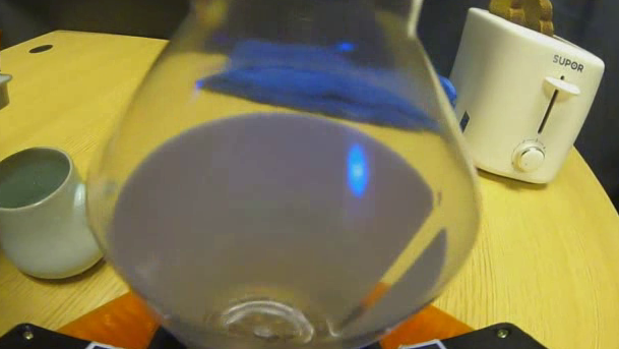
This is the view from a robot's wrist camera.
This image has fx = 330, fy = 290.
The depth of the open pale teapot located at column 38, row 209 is 111 mm.
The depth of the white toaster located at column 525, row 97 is 213 mm.
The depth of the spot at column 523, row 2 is 220 mm.
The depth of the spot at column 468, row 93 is 289 mm.
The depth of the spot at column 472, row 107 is 271 mm.
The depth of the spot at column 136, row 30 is 477 mm.
